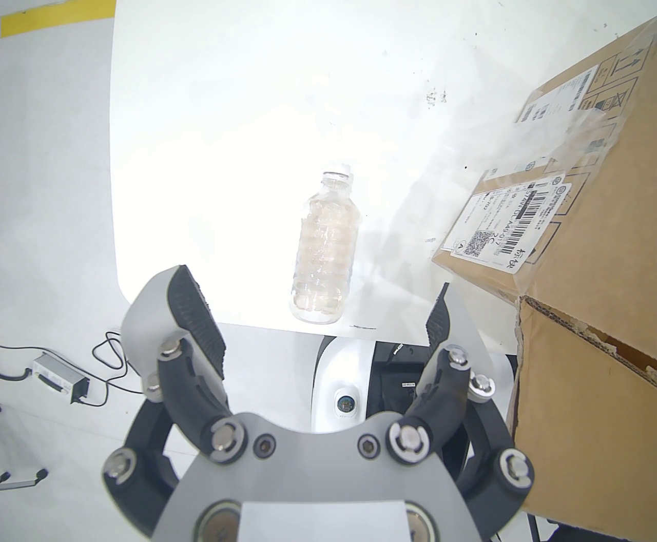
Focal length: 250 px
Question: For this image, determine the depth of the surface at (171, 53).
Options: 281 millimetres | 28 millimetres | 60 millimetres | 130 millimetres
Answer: 281 millimetres

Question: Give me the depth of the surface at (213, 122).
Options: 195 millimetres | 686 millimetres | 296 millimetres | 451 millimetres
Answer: 296 millimetres

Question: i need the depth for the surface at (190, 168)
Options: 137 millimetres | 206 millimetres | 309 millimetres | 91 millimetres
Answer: 309 millimetres

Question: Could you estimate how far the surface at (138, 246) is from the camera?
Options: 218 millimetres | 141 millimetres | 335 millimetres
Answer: 335 millimetres

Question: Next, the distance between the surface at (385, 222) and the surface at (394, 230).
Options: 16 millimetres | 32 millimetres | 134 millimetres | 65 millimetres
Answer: 16 millimetres

